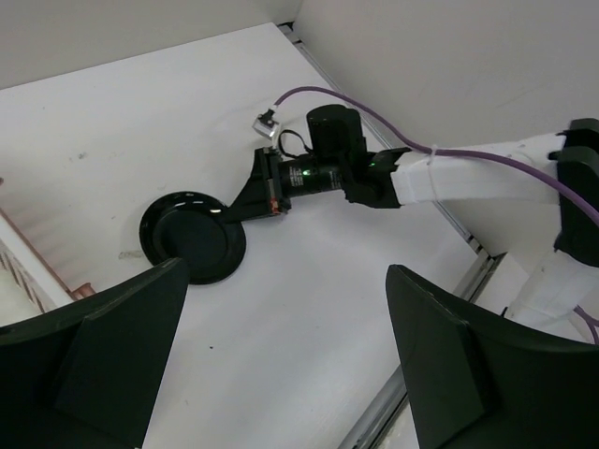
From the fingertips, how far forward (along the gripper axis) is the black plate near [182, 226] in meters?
0.257 m
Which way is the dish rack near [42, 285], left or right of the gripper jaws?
Left
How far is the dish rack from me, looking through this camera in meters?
0.300 m
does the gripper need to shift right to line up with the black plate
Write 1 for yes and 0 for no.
0
